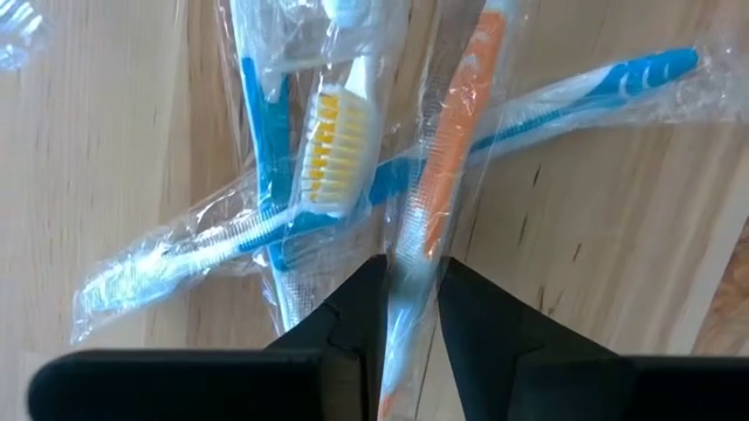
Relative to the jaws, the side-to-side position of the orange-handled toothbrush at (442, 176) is 8 mm right.
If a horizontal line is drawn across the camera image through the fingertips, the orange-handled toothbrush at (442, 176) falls above it.
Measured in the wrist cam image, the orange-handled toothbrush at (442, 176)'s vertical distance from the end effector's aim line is 29 mm up.
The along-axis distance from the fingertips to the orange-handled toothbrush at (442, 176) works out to 7 mm.
